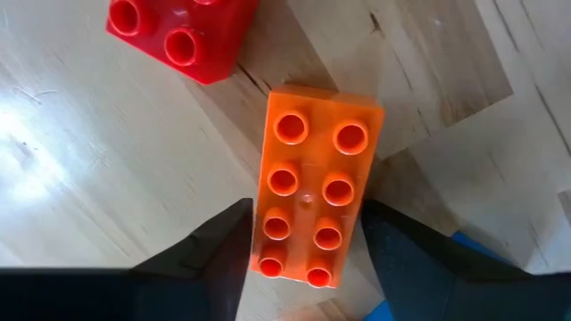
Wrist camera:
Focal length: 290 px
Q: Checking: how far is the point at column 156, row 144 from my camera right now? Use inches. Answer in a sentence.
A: Looking through the camera, the point at column 156, row 144 is about 4.5 in away.
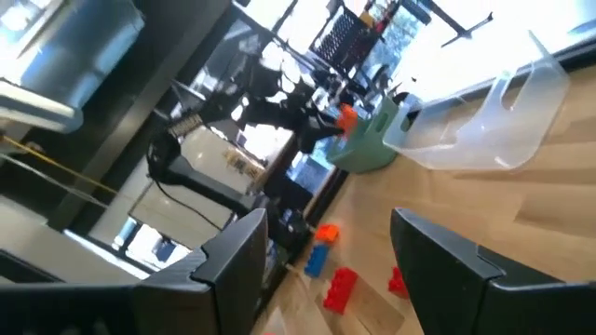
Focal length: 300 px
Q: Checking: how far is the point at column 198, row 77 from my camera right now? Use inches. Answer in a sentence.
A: Looking through the camera, the point at column 198, row 77 is about 120.0 in away.
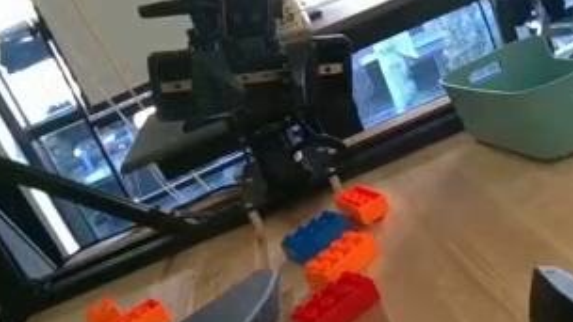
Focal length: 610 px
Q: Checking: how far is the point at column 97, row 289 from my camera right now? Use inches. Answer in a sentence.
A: Looking through the camera, the point at column 97, row 289 is about 30.3 in away.
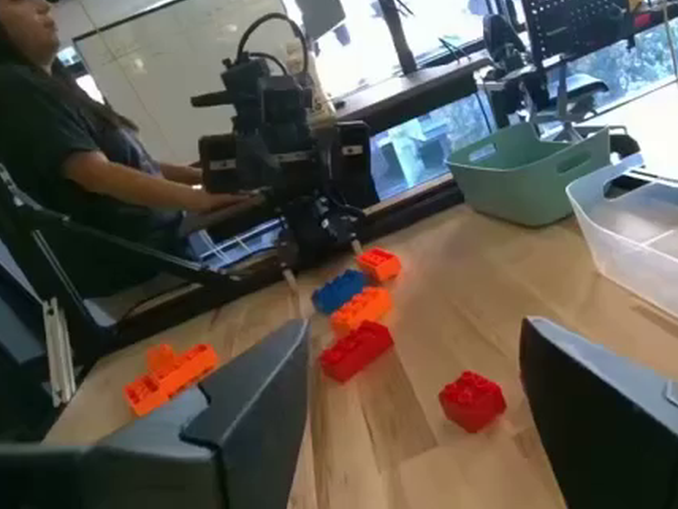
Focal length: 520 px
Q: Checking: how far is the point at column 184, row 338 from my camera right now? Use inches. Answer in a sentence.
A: Looking through the camera, the point at column 184, row 338 is about 27.8 in away.
